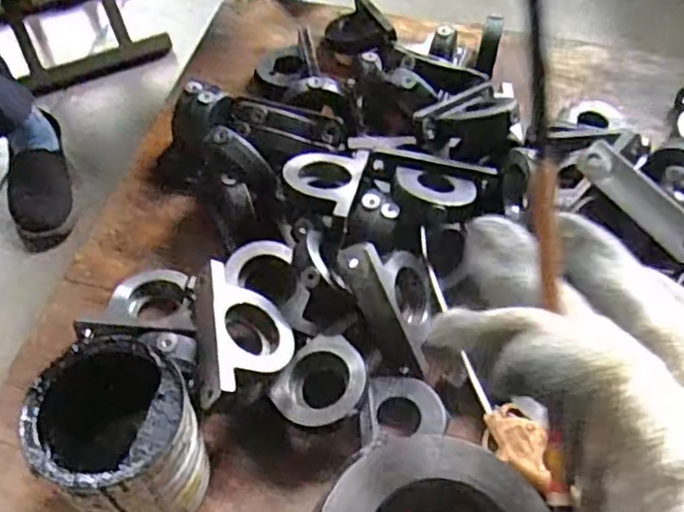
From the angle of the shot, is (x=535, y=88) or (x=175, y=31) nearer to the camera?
(x=175, y=31)

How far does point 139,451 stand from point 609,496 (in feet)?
1.374

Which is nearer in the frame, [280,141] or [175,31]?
[280,141]

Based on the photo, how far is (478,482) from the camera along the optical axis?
0.829 feet

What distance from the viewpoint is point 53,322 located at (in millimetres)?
741

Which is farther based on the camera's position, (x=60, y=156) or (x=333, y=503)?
(x=60, y=156)

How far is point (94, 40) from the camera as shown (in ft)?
4.214

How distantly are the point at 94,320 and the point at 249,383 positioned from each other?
0.622 feet

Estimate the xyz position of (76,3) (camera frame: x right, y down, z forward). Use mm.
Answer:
(-485, -462, 1271)

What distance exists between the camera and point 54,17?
1.258 m

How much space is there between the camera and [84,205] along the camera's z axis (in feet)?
3.352

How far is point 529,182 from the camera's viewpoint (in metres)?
0.747

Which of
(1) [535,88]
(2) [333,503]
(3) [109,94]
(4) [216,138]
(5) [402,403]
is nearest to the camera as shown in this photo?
(2) [333,503]

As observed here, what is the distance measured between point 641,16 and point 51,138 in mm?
1104

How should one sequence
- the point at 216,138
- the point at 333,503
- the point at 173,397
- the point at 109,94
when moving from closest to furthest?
the point at 333,503, the point at 173,397, the point at 216,138, the point at 109,94

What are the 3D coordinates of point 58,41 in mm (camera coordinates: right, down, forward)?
(-522, -395, 1278)

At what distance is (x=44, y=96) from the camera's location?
1146mm

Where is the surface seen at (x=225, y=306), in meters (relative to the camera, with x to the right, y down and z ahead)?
(-0.111, 0.048, 0.666)

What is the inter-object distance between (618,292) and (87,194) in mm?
930

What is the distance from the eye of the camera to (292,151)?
0.826 m

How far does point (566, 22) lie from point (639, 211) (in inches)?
33.70

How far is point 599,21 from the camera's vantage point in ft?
4.581

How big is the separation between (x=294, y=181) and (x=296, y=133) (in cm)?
7.9
